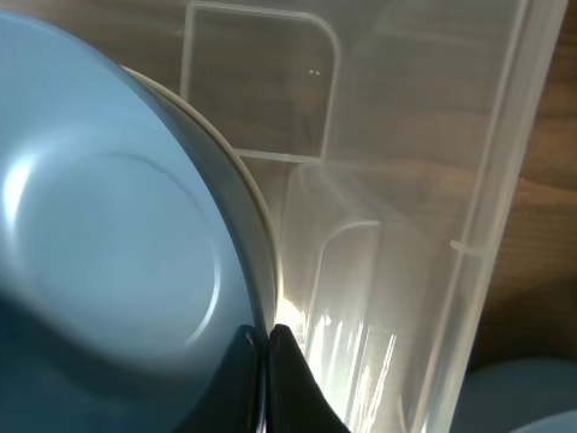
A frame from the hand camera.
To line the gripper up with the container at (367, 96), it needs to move 2.1 inches right.
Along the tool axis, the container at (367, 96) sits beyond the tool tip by 5.2 inches.
